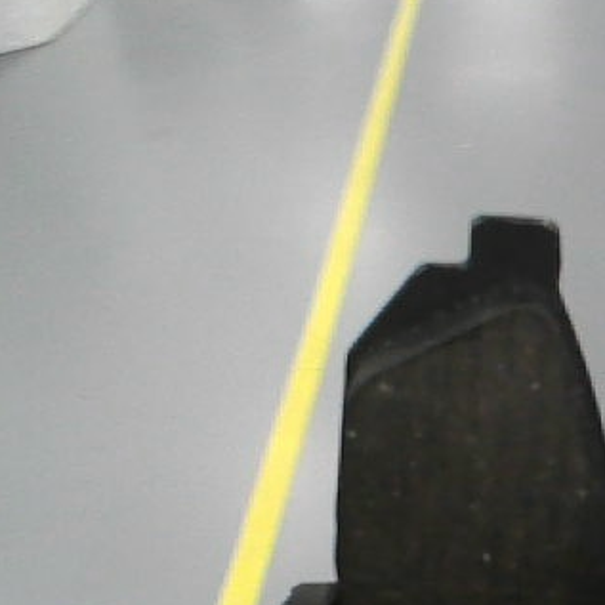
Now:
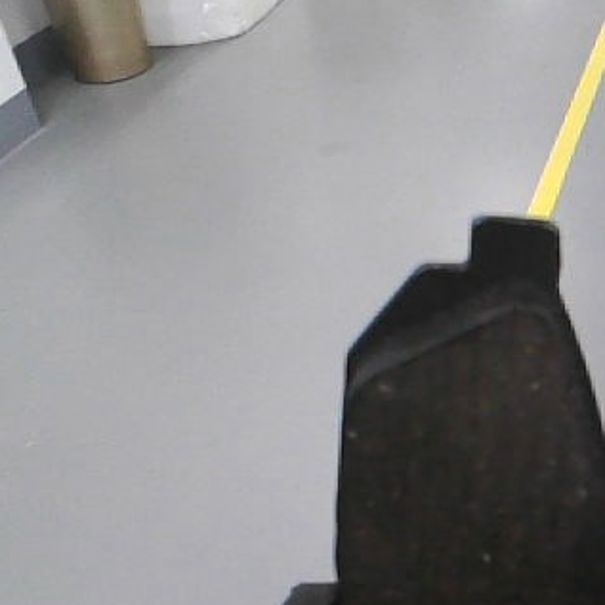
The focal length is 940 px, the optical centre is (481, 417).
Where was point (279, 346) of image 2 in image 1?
[133, 306]
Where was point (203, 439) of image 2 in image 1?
[73, 391]
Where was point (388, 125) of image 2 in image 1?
[208, 109]
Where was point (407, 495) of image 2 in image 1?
moved
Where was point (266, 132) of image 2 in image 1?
[88, 126]
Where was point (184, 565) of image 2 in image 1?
[73, 493]
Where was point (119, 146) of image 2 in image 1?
out of view
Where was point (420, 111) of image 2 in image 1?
[238, 95]
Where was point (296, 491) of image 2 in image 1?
[170, 420]
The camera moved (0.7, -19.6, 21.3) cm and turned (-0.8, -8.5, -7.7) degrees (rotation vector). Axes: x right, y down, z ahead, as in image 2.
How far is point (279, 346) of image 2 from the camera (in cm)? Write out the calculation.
Same point in image 1: (133, 306)
Lens distortion: small
With the camera's turn undone = (133, 306) rotated by (0.8, 8.5, 7.7) degrees = (301, 263)
Shift in y = 263 - 346 = -83 px
Pixels from centre = 263 - 417 = -154 px
Depth = (focal length * move down - pixels from centre * move ahead) / shift = (940 * (-19.6) - (-154) * 21.3) / (-83) = (-18424 - (-3280.2)) / (-83) = -15143.8 / (-83) = 182.5 cm
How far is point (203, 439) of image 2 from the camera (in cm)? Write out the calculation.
Same point in image 1: (73, 391)
Lens distortion: small
With the camera's turn undone = (73, 391) rotated by (0.8, 8.5, 7.7) degrees = (237, 337)
Shift in y = 337 - 439 = -102 px
Pixels from centre = 337 - 417 = -80 px
Depth = (focal length * move down - pixels from centre * move ahead) / shift = (940 * (-19.6) - (-80) * 21.3) / (-102) = (-18424 - (-1704)) / (-102) = -16720 / (-102) = 163.9 cm
